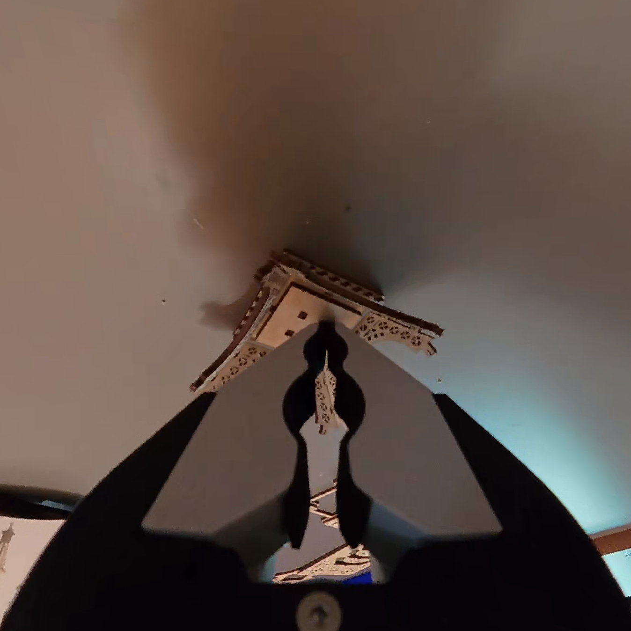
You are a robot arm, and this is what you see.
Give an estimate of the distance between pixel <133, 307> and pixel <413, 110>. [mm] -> around 119 mm
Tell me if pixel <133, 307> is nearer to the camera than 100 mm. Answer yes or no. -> no
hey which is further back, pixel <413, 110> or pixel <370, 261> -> pixel <370, 261>
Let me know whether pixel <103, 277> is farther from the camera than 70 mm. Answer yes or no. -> yes
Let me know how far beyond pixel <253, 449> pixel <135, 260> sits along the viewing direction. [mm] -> around 61 mm
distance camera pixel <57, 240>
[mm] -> around 129 mm
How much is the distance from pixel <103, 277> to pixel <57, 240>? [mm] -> around 17 mm
